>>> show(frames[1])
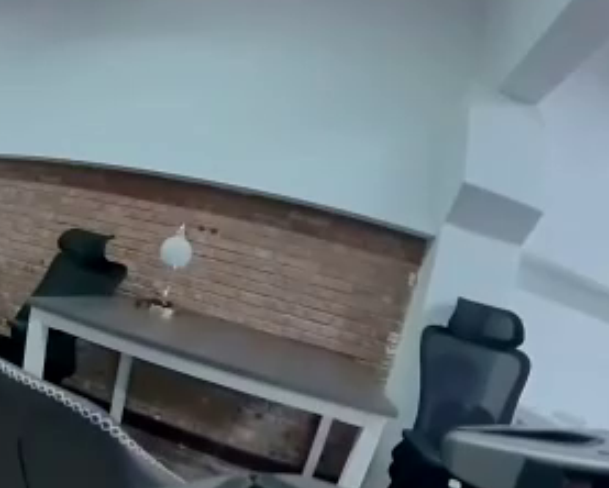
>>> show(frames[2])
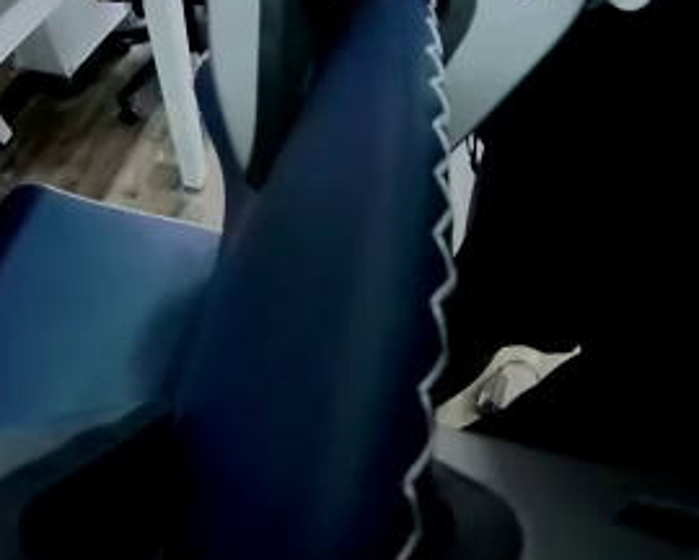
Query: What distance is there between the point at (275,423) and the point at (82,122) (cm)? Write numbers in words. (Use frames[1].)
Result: Two hundred centimetres.
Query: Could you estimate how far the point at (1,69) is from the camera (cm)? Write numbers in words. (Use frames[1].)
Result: One hundred seventy-six centimetres.
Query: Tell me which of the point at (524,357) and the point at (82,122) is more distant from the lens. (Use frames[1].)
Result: The point at (82,122).
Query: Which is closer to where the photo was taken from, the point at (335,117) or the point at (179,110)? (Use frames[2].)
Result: The point at (335,117).
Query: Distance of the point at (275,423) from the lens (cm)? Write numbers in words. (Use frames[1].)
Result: One hundred forty-nine centimetres.
